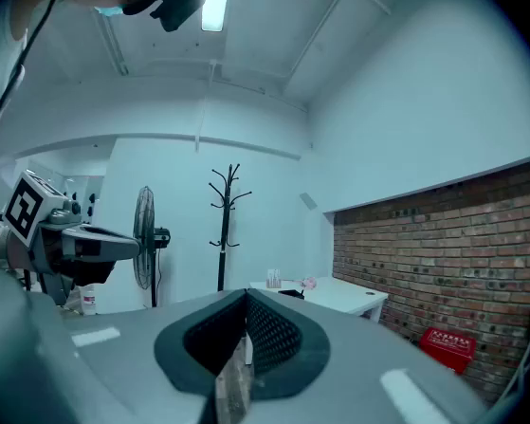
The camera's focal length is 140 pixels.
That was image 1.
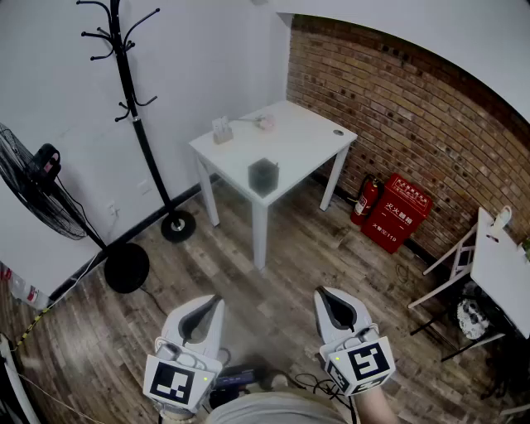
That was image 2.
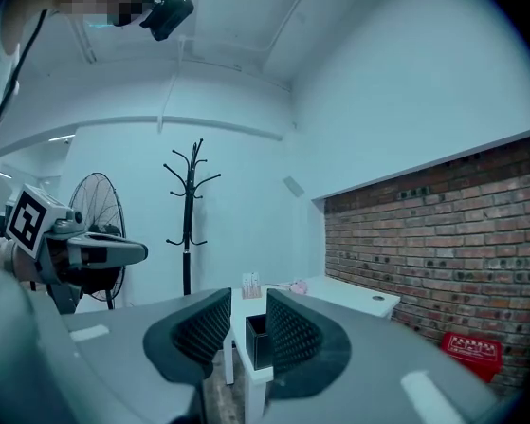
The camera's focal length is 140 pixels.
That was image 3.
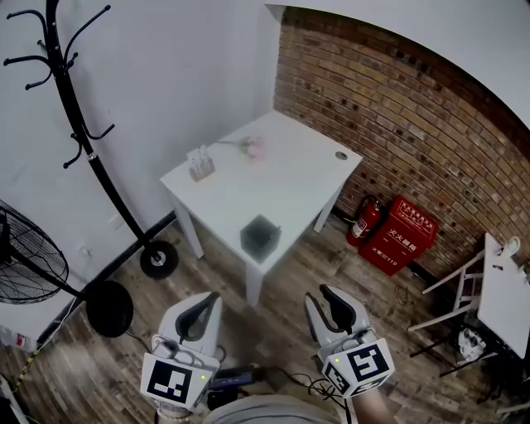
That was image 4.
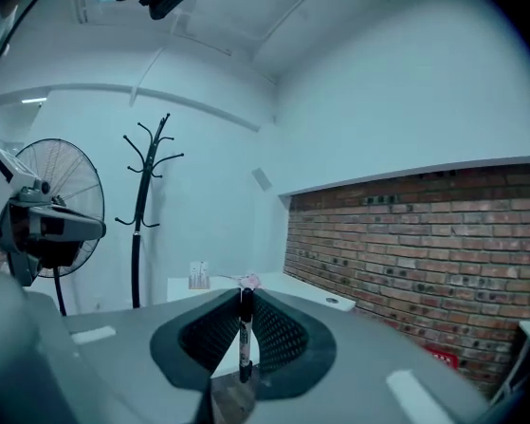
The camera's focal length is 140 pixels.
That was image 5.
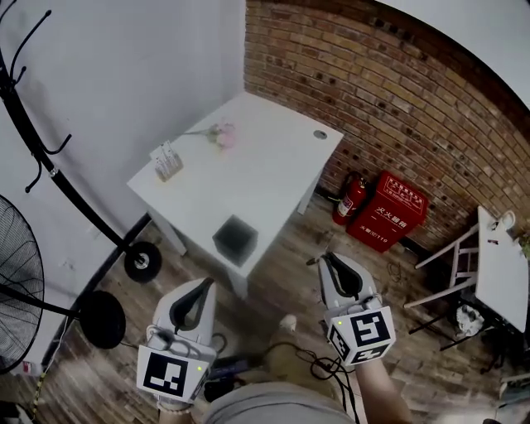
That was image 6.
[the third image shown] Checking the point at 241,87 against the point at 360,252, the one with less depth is the point at 360,252.
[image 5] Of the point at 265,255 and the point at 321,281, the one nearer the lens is the point at 321,281.
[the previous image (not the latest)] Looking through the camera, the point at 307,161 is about 1.01 meters away.
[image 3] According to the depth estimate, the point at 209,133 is 1.14 meters from the camera.
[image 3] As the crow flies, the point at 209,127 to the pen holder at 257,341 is 1.47 meters.
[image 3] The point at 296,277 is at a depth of 1.24 meters.
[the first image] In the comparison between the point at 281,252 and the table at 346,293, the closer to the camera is the table at 346,293.
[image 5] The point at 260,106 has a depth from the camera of 1.32 meters.
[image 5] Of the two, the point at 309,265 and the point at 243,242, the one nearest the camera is the point at 309,265.
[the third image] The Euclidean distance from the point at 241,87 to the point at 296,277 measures 2.02 meters.
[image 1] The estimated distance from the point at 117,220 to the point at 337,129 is 2.36 meters.
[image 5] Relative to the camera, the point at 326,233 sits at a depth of 0.97 meters.
